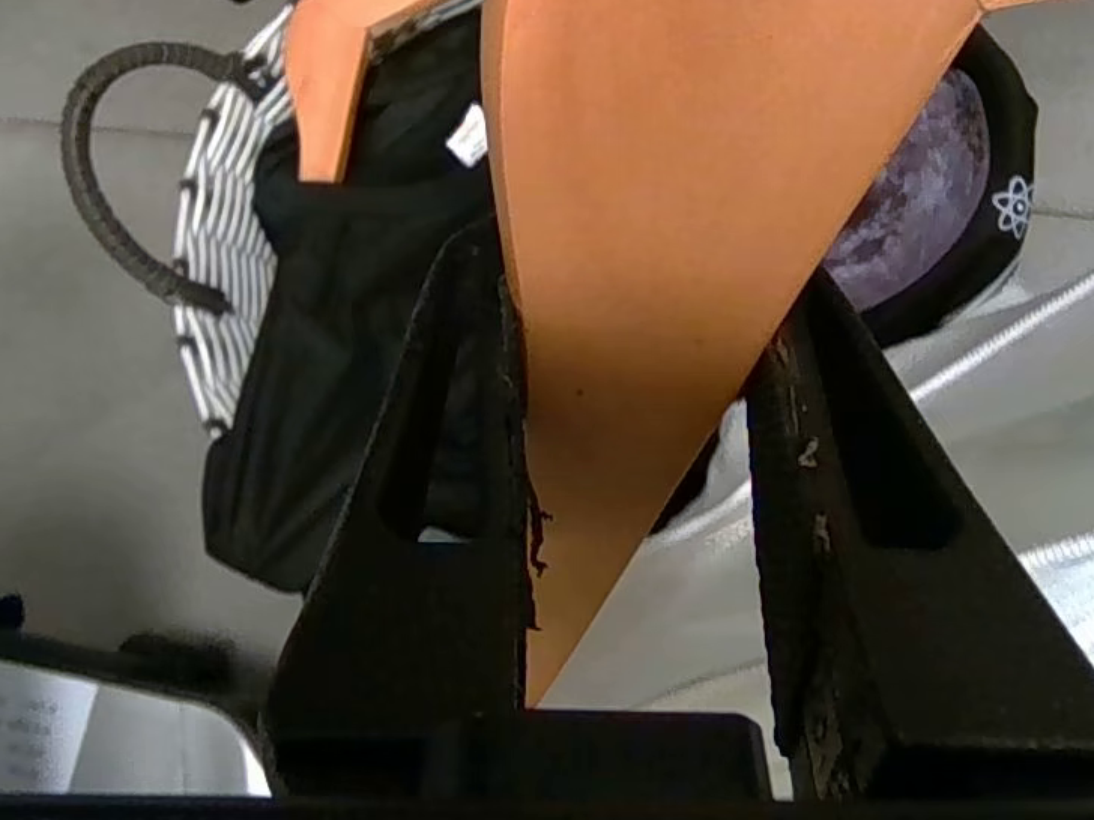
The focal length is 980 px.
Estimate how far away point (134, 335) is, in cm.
80.4
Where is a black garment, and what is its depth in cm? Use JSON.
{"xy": [353, 232], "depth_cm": 44.2}
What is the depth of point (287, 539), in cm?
40.8
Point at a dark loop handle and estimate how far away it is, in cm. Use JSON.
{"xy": [119, 251], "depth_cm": 43.4}
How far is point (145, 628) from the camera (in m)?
0.729
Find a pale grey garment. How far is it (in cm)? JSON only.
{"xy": [914, 214], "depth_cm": 37.1}
